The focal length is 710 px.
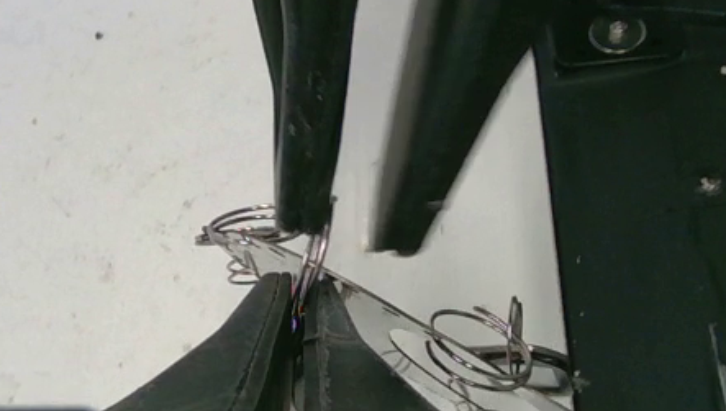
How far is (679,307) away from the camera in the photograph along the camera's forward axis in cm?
33.5

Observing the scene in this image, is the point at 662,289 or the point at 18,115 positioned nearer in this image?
the point at 662,289

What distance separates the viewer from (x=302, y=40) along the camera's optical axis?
0.11m

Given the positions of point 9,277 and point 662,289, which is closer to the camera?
point 662,289

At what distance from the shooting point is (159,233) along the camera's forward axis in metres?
0.42

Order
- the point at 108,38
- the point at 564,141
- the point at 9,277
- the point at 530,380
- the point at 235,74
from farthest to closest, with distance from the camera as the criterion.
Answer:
the point at 108,38, the point at 235,74, the point at 9,277, the point at 564,141, the point at 530,380

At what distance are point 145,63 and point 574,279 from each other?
0.32m

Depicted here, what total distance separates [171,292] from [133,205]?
0.227 feet

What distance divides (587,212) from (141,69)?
0.31m

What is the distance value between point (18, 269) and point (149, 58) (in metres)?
0.17

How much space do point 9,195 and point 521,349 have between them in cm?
33.8

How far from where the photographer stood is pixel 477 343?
0.35 metres

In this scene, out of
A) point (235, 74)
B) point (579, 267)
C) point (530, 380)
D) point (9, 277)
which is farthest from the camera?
point (235, 74)

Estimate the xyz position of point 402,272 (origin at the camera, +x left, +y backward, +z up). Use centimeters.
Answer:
(-2.0, -37.2, -3.5)

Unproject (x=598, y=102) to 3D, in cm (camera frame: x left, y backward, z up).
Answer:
(-12.9, -39.7, 5.7)

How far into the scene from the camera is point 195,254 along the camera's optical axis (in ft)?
1.32

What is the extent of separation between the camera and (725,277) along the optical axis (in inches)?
13.28

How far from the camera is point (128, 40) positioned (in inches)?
19.93

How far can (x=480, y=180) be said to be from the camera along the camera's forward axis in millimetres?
391

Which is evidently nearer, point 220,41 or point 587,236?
point 587,236

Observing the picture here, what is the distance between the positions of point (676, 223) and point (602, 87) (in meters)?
0.09

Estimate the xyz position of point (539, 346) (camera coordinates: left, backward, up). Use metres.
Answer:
(-0.083, -0.340, -0.067)

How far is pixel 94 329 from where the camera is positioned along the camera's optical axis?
392 mm
